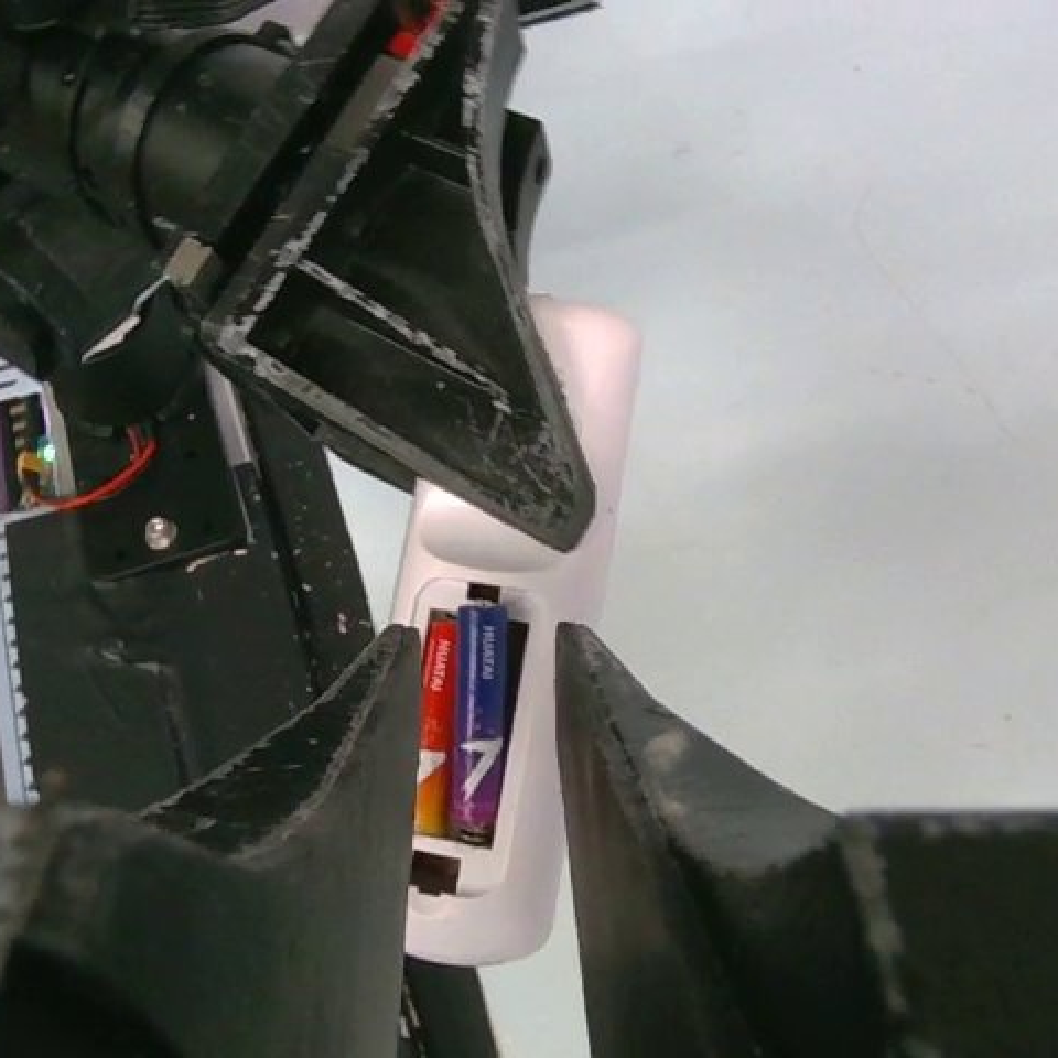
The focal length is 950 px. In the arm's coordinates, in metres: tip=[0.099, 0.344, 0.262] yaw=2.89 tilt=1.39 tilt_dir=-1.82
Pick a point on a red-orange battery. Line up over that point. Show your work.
Red-orange battery: at (439, 805)
Going straight down, the gripper lands at: (497, 736)
Error right in the picture ≈ -0.011 m
Error up in the picture ≈ -0.012 m
Picture right, in the arm's axes = (cos(yaw), sin(yaw)) = (cos(2.89), sin(2.89)) = (-0.969, 0.249)
Picture up, in the arm's axes = (-sin(yaw), cos(yaw)) = (-0.249, -0.969)
Move = error right × picture right + error up × picture up = -0.011 × (-0.969, 0.249) + (-0.012) × (-0.249, -0.969) = (0.014, 0.009) m
New position = tip + move = (0.099, 0.344) + (0.014, 0.009) = (0.113, 0.353) m
Length of the move = √(0.014² + 0.009²) = 0.017 m
Lined up already (within 0.02 m)? 0.017 < 0.02, so yes
